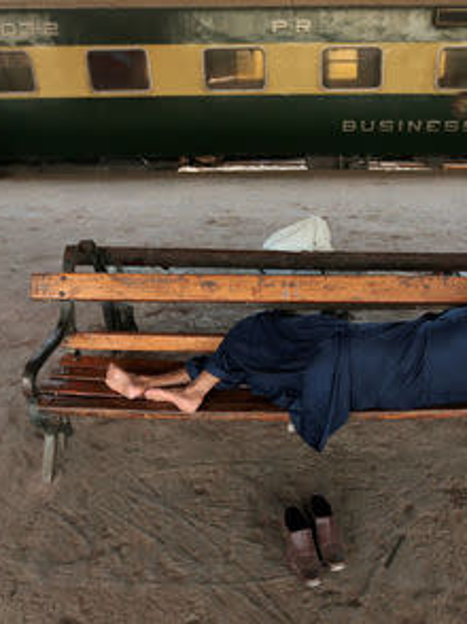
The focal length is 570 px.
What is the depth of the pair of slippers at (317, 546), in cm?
233.6
